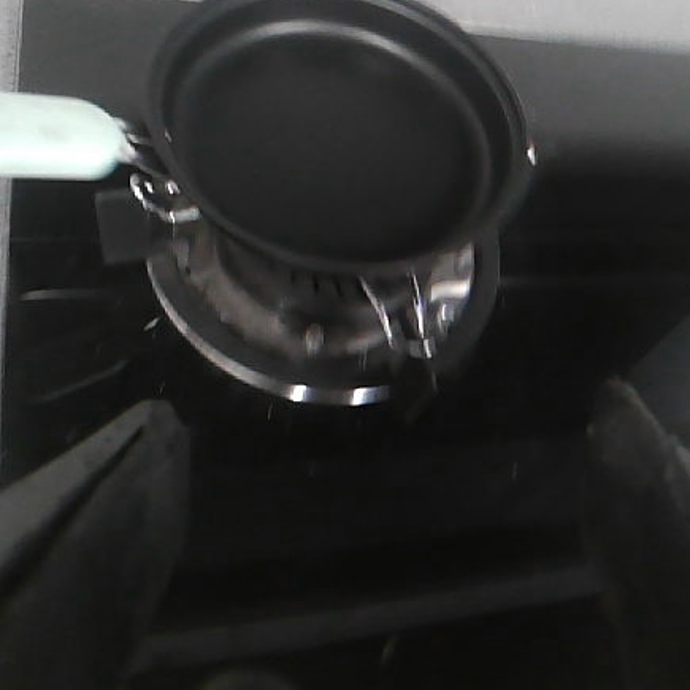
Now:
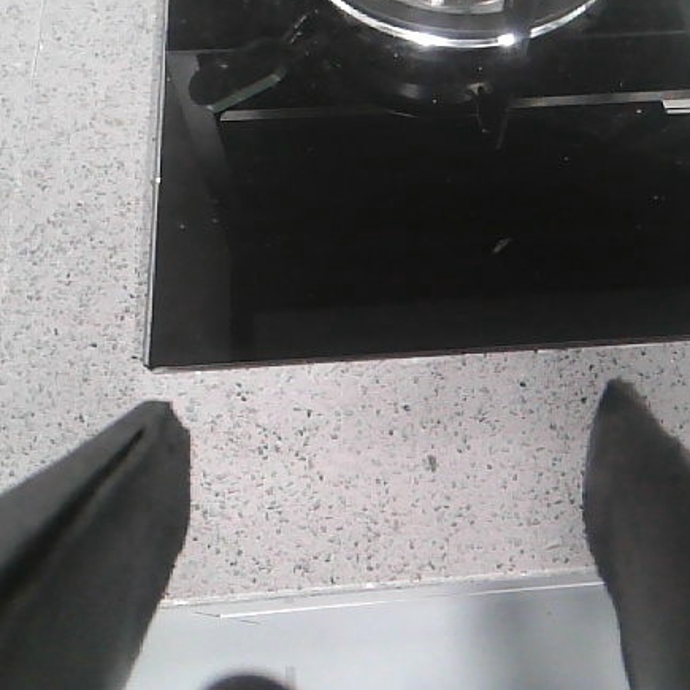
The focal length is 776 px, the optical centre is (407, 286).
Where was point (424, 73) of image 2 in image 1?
[300, 432]
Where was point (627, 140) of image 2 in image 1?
[506, 506]
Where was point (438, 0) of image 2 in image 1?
[316, 348]
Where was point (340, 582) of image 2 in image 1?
out of view
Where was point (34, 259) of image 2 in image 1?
out of view
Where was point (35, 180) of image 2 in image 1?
out of view
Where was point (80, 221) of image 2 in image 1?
out of view
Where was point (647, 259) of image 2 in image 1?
[534, 654]
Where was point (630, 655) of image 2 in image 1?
on the gripper
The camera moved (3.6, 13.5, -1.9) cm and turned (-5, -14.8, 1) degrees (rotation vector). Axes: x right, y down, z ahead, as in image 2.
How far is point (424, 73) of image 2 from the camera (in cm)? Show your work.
In image 1: (300, 432)
Lens distortion: small
With the camera's turn undone = (300, 432) rotated by (5, 14.8, -1) degrees = (504, 362)
Disparity in y = 362 - 73 = 289 px
Pixels from centre = 362 - 286 = 76 px
Depth = (focal length · move down - pixels from centre · move ahead) / disparity = (776 · 13.5 - 76 · (-1.9)) / 289 = (10476 - (-144.4)) / 289 = 10620.4 / 289 = 36.7 cm
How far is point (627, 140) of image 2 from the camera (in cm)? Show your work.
In image 1: (506, 506)
Lens distortion: small
With the camera's turn undone = (506, 506) rotated by (5, 14.8, -1) degrees = (721, 443)
Disparity in y = 443 - 140 = 303 px
Pixels from centre = 443 - 286 = 157 px
Depth = (focal length · move down - pixels from centre · move ahead) / disparity = (776 · 13.5 - 157 · (-1.9)) / 303 = (10476 - (-298.3)) / 303 = 10774.3 / 303 = 35.6 cm
